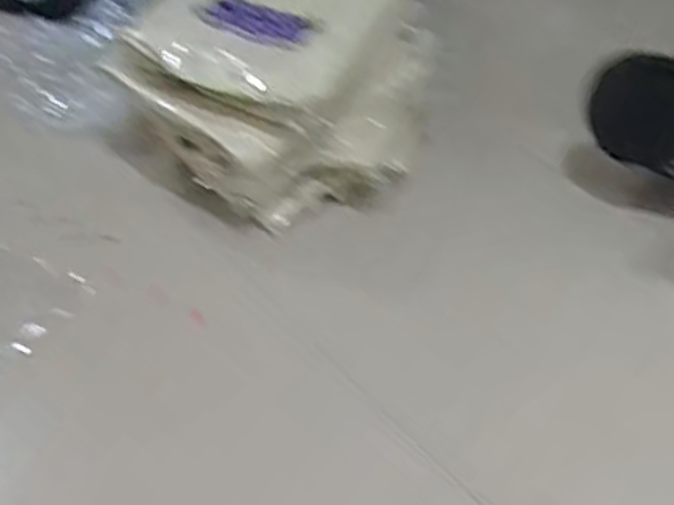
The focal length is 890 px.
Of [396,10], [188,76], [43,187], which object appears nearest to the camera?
[188,76]

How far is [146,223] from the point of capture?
3.387ft

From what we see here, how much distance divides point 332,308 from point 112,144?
1.324ft

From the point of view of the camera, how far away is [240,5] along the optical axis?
994 mm

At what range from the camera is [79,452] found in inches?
31.91

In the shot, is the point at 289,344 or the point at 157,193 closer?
the point at 289,344

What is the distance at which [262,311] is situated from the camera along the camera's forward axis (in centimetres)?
97.4

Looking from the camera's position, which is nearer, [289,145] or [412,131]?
[289,145]

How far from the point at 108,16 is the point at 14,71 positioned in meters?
0.206

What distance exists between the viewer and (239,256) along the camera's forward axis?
1.015 metres

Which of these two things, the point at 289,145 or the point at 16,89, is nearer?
the point at 289,145

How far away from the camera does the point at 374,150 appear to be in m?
1.026

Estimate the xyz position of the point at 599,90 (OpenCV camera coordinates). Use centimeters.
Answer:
(29.1, -18.0, 98.8)

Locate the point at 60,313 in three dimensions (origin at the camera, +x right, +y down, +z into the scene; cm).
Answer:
(-29.2, 6.4, 94.3)

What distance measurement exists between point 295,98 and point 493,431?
16.01 inches

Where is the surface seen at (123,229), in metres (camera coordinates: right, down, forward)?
(-0.246, -0.026, 1.029)

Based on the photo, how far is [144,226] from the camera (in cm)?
103.1

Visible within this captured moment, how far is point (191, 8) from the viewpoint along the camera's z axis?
38.87 inches

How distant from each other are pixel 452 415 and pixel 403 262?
0.594 ft

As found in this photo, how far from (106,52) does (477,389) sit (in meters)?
0.609

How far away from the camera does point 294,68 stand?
0.965 metres

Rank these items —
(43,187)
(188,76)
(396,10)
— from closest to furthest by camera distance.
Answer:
(188,76) < (396,10) < (43,187)

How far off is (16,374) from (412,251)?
0.440 metres
